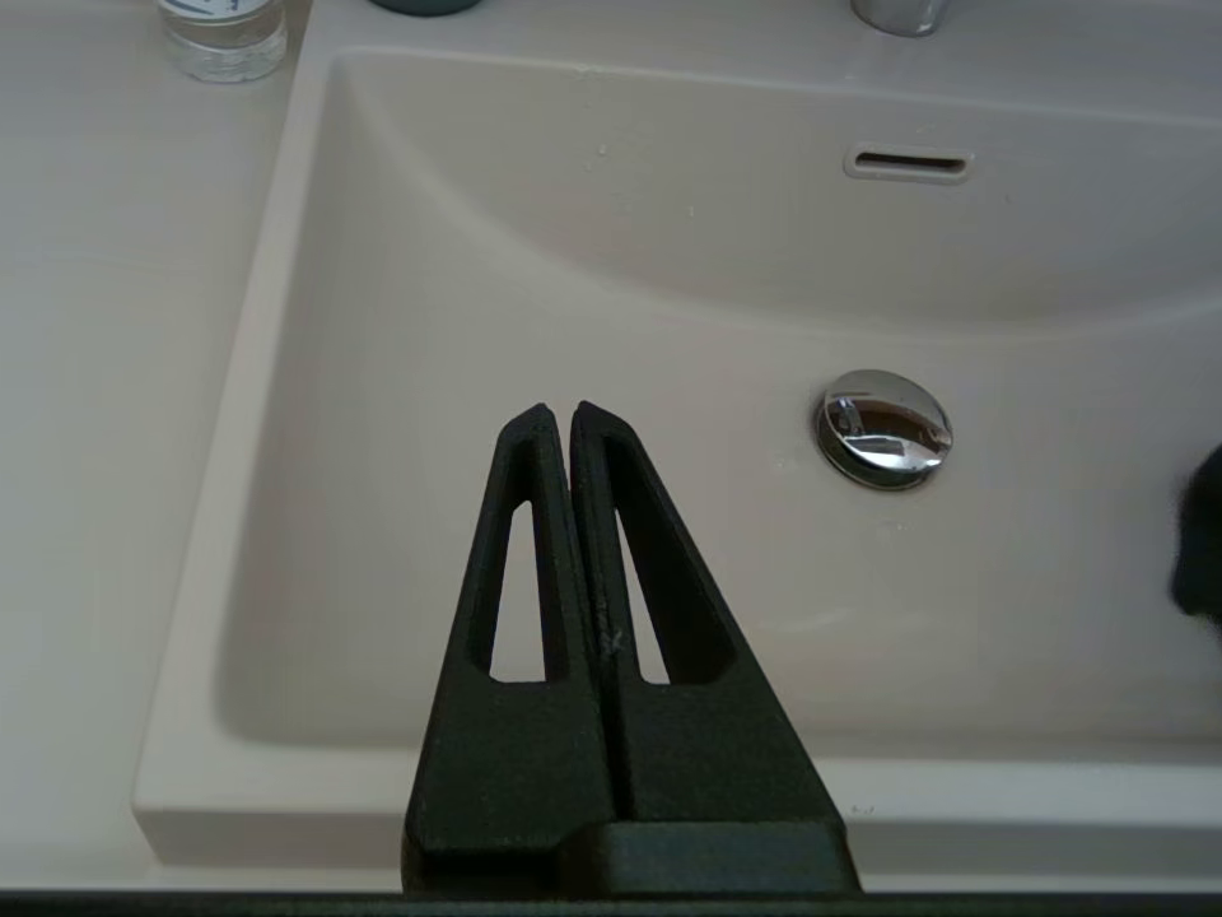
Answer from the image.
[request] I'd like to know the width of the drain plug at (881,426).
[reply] 69 millimetres
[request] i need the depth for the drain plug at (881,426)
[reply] 431 millimetres
